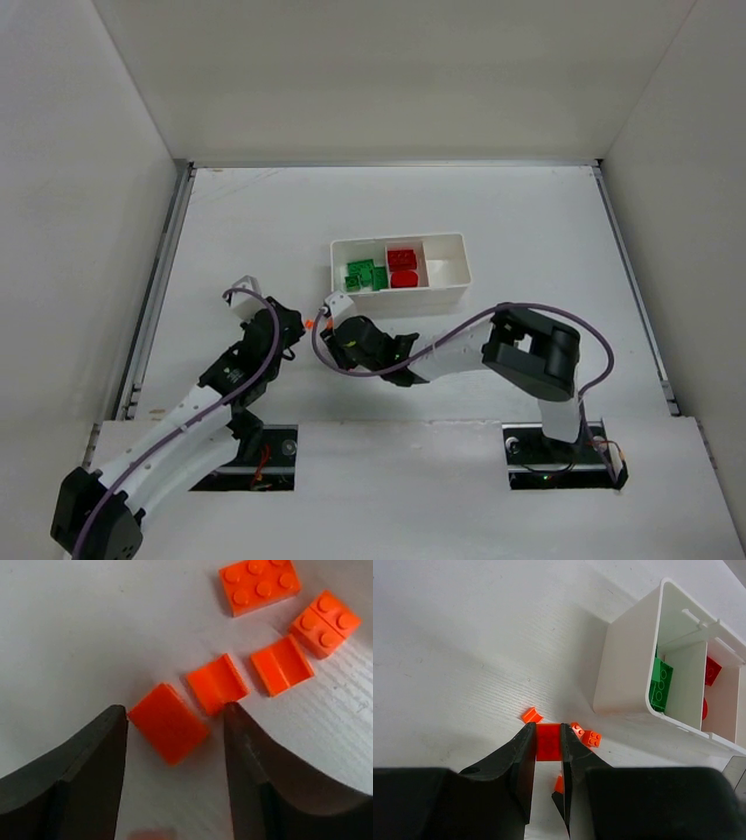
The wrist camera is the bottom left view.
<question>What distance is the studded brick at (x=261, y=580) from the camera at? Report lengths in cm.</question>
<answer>The depth is 14.2 cm.</answer>
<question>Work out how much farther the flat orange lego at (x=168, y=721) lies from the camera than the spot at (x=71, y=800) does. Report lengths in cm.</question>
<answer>Depth difference is 6.8 cm.</answer>
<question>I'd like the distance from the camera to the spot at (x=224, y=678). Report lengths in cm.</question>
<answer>Estimated at 15.0 cm.</answer>
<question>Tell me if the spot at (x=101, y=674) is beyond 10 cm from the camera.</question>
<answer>Yes</answer>
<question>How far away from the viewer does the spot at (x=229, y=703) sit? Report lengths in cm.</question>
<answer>Depth: 14.5 cm.</answer>
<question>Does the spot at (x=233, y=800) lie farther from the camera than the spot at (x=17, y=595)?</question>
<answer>No</answer>
